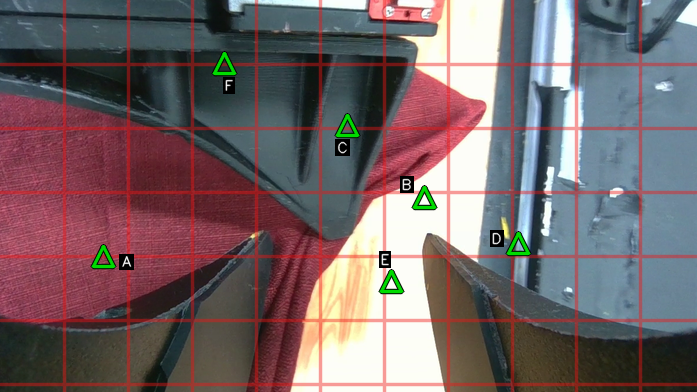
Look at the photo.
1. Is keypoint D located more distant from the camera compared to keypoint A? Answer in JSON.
{"result": true}
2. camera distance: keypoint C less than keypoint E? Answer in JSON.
{"result": true}
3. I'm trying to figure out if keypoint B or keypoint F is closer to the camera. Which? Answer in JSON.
{"result": "keypoint F"}
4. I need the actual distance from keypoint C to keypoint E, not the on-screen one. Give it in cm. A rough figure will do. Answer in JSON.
{"result_cm": 10}
